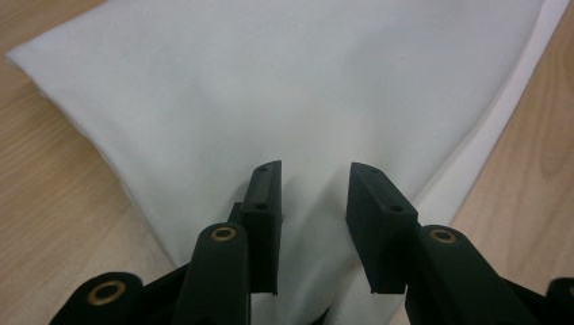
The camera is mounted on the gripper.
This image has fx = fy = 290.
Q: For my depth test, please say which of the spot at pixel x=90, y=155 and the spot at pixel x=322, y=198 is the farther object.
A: the spot at pixel x=90, y=155
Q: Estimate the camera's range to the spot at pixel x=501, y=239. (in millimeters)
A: 113 mm
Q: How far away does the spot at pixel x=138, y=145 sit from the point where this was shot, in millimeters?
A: 104 mm
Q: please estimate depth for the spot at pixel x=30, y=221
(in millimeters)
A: 110 mm
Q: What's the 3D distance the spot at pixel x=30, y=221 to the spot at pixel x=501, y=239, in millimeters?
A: 180 mm
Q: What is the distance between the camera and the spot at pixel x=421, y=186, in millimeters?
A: 103 mm
